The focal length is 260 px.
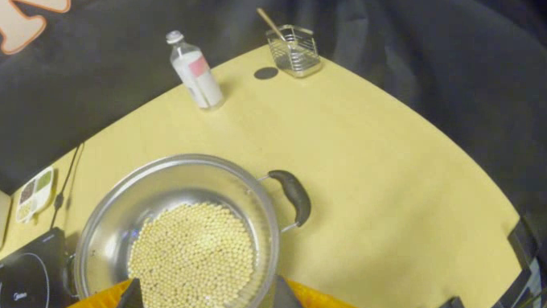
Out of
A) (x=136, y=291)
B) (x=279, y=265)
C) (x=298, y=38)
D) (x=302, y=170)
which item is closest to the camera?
(x=136, y=291)

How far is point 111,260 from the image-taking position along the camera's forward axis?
0.959 feet

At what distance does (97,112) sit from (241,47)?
0.416m

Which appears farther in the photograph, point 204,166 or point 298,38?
point 298,38

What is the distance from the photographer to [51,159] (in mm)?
515

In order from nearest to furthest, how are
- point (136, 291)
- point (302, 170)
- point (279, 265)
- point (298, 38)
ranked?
point (136, 291) → point (279, 265) → point (302, 170) → point (298, 38)

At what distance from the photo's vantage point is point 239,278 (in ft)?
0.906

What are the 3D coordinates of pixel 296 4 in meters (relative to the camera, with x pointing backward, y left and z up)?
(-0.599, -0.094, 0.461)

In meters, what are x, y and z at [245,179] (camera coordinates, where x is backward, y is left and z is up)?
(-0.290, 0.031, -0.033)

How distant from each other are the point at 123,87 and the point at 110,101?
55 mm

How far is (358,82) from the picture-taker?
1.619 ft

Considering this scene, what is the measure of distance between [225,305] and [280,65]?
20.63 inches

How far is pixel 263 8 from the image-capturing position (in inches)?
22.28

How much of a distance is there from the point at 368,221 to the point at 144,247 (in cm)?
31.9

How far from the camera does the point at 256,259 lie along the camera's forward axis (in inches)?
11.28

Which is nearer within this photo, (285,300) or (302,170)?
(285,300)

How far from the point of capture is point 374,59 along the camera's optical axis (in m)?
0.803

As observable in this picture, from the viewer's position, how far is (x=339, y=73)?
52.3 centimetres

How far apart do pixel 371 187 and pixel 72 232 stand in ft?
1.738

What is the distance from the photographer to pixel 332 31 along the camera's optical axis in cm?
73.0

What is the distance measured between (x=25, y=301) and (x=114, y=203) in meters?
0.289

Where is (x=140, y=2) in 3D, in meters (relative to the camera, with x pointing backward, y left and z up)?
(-0.403, 0.245, 0.377)

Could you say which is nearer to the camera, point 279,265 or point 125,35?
point 279,265
